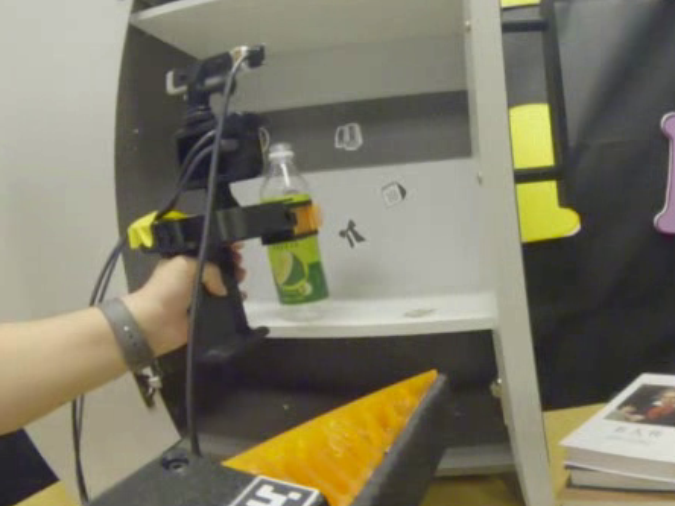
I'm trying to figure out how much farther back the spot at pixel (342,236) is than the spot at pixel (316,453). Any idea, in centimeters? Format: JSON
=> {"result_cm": 70.6}
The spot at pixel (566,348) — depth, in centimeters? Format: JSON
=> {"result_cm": 95.1}
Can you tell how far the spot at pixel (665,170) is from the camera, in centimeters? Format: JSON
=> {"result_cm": 79.1}
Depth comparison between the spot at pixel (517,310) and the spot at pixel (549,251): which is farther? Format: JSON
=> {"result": "spot at pixel (549,251)"}
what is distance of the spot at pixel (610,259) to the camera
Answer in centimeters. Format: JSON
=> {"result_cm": 86.7}
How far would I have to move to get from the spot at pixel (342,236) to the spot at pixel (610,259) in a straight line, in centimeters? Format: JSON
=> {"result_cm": 53.7}
